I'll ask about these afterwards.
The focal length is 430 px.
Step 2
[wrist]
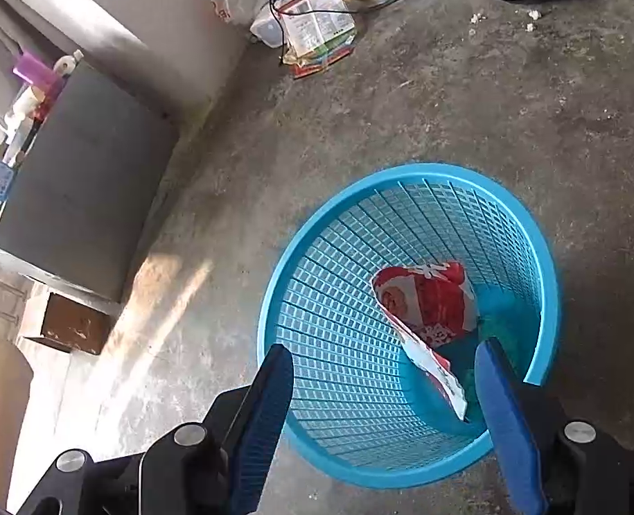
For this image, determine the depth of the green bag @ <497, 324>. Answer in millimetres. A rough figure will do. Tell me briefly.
Somewhere near 440 millimetres.
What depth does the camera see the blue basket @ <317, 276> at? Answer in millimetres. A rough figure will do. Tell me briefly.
412 millimetres from the camera.
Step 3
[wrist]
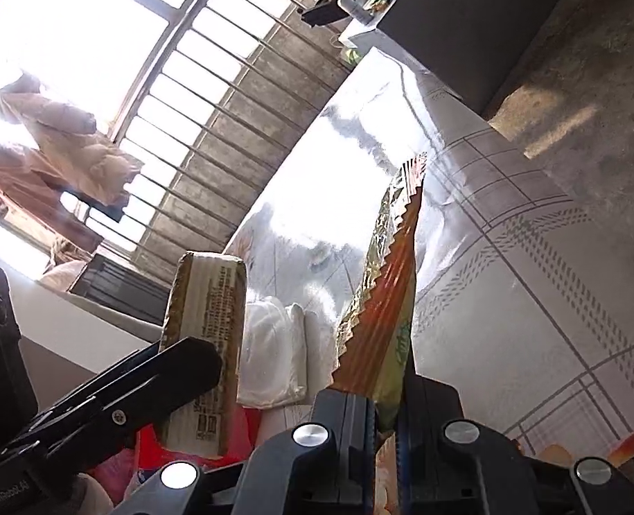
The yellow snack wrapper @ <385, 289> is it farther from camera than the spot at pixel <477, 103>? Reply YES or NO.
NO.
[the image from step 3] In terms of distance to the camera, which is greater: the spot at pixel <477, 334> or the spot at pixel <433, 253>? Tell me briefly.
That would be the spot at pixel <433, 253>.
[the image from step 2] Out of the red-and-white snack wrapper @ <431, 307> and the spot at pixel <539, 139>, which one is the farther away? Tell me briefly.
The spot at pixel <539, 139>.
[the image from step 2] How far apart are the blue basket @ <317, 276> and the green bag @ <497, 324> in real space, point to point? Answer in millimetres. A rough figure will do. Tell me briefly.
About 209 millimetres apart.
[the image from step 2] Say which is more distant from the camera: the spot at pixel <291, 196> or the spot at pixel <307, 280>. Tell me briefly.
That would be the spot at pixel <291, 196>.
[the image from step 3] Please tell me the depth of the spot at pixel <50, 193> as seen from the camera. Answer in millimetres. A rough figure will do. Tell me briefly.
Roughly 1947 millimetres from the viewpoint.
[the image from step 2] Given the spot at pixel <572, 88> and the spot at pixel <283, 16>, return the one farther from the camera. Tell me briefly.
I'd go with the spot at pixel <283, 16>.
